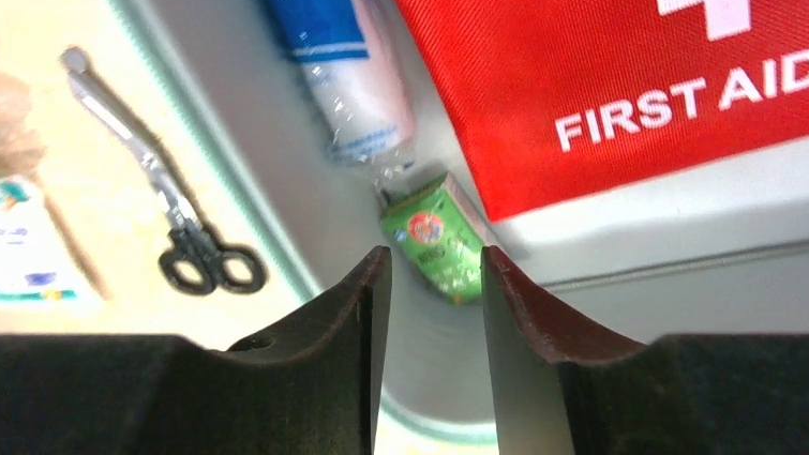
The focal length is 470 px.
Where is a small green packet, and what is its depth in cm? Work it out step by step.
Pixel: (437, 236)
Edge pixels: (415, 265), (479, 219)
Span in pixels = sqrt((479 - 415)^2 + (265 - 219)^2) = 79 px
Actual span ≈ 3.6 cm
Depth = focal length * actual span / span in pixels = 470 * 3.6 / 79 = 21.4 cm
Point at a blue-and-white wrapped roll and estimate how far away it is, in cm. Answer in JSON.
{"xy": [342, 49], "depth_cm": 15.1}
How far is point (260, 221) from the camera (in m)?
0.135
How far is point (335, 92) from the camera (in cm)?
15.8
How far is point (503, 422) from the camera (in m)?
0.104
